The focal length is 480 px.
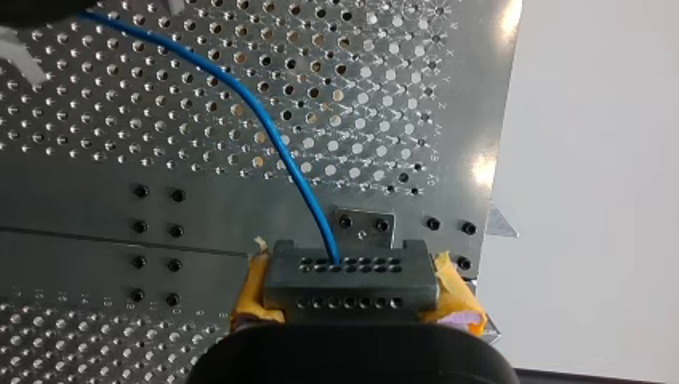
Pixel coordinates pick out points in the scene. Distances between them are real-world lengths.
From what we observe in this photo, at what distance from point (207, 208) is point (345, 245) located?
11.9 cm

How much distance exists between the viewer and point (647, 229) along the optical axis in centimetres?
41.9

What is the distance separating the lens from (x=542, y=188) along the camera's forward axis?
1.346ft

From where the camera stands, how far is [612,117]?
39.6 centimetres

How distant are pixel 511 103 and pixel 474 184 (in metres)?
0.072

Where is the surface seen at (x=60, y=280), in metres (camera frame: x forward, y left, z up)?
(0.415, 0.241, -0.065)

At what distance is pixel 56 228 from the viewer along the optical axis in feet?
1.335

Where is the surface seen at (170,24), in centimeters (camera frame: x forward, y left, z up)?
(37.7, 13.3, 14.1)

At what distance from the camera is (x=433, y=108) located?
383 millimetres

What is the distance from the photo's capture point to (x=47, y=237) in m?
0.409

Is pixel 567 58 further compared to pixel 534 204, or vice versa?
pixel 534 204

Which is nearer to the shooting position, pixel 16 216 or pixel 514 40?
pixel 514 40

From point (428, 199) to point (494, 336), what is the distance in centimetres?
14.5

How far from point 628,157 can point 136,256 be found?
421 mm

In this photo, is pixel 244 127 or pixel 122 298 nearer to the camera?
pixel 244 127

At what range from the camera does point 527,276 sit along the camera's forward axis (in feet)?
1.414

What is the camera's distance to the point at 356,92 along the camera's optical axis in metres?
0.382

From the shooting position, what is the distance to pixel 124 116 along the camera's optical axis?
390 mm

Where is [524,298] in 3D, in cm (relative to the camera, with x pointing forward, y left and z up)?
(43.8, -16.6, -8.4)

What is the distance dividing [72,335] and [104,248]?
0.087m

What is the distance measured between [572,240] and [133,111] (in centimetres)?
38.5
